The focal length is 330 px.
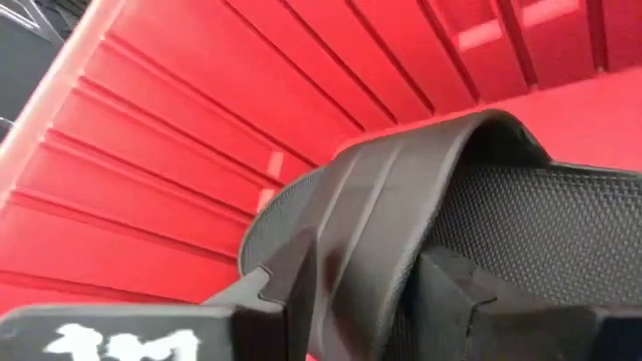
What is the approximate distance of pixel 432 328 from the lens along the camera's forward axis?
0.245ft

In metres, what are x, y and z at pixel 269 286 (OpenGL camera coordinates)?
(-0.010, -0.020, -0.064)

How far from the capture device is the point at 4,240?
5.35 inches

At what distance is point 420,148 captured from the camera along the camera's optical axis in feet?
0.32

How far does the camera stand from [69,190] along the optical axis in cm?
15.4

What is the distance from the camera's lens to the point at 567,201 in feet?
0.36

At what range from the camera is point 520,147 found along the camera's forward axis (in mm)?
111

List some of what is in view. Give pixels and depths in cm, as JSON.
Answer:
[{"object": "matte black strap slide", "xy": [421, 201], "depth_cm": 8.7}]

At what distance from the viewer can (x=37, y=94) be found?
0.501 feet

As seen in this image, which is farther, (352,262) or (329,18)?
(329,18)

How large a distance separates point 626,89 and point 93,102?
0.26 meters

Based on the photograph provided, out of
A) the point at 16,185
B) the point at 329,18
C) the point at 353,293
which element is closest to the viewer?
the point at 353,293

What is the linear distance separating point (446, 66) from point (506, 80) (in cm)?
3.4

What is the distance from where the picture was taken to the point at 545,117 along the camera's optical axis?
0.17m

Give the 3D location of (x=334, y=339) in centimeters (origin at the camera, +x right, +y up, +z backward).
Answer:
(0.4, -4.6, -9.5)

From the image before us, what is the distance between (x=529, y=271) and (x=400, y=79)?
0.14 metres

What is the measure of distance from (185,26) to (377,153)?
14.7 cm

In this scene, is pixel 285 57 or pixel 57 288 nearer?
pixel 57 288
